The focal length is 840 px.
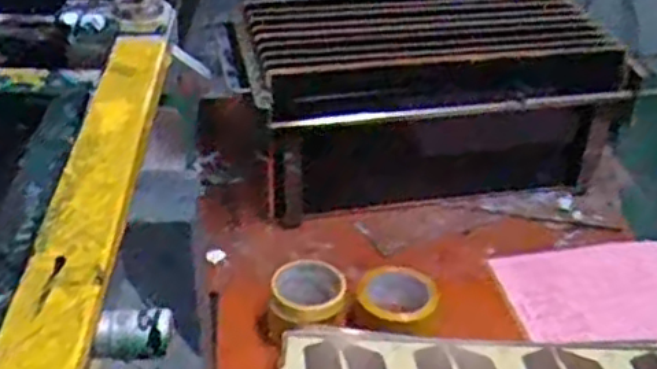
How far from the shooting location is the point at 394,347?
3.076ft

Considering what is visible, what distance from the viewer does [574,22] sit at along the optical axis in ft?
3.653

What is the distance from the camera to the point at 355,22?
118.8 cm

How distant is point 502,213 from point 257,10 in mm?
467

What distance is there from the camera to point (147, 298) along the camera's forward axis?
0.773m

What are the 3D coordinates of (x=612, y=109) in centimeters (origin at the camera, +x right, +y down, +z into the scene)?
(40.9, -10.9, 119.3)

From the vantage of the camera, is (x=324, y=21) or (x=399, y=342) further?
(x=324, y=21)

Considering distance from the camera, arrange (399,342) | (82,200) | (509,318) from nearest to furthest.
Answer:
(82,200) → (399,342) → (509,318)

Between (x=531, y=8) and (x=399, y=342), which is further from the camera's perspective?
(x=531, y=8)

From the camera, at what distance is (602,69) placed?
45.27 inches

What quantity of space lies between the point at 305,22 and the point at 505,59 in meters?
0.301

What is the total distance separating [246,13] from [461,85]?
335 millimetres

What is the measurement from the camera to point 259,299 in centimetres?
111.4

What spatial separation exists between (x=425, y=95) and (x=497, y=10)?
155mm

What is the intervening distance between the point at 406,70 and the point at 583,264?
1.168 ft

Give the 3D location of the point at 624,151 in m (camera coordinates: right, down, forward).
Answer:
(0.488, -0.054, 1.363)

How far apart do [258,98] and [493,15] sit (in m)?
0.346

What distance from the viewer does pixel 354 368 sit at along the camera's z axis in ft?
3.002

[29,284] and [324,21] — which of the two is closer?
[29,284]

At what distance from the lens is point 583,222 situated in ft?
3.988

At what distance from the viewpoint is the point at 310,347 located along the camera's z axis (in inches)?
36.71

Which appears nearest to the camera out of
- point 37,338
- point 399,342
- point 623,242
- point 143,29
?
point 37,338

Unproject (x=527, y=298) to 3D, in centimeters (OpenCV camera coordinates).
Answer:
(25.6, 14.6, 106.8)
